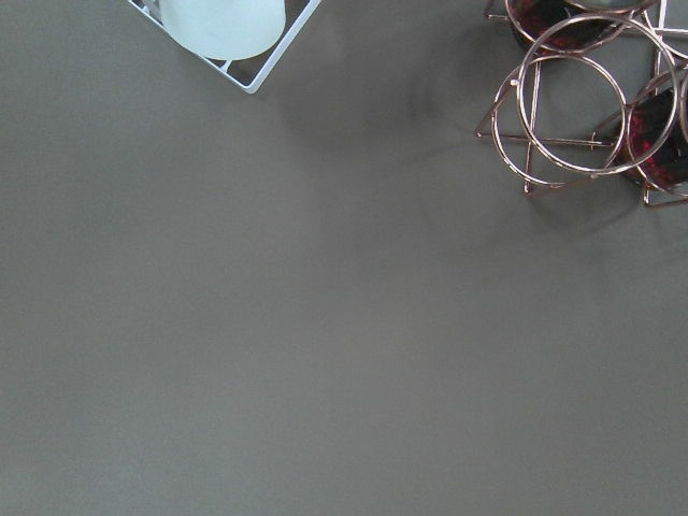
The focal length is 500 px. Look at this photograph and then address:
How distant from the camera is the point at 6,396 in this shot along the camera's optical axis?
1.356 feet

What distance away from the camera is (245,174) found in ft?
1.309

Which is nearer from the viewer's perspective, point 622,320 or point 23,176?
point 622,320

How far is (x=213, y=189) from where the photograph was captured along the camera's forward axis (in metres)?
0.401

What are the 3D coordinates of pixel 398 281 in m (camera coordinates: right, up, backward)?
(0.042, -0.016, -0.393)

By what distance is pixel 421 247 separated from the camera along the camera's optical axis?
1.286 feet

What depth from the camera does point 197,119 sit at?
1.314 ft

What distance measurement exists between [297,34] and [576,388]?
1.156 ft

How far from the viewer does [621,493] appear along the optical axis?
385 millimetres

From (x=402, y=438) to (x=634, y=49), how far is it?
1.146ft

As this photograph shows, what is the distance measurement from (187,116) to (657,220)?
1.231 ft

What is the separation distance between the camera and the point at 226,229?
1.314ft

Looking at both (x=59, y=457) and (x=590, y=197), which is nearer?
(x=590, y=197)

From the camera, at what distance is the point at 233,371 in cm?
40.2

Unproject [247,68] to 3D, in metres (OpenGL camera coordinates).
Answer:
(-0.076, 0.152, -0.395)

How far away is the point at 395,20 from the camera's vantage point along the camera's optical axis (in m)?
0.391

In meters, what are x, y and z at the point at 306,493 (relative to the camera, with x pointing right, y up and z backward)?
(-0.030, -0.186, -0.399)

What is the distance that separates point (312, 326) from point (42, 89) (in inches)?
11.56

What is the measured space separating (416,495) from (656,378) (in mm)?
206

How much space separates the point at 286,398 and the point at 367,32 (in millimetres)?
296
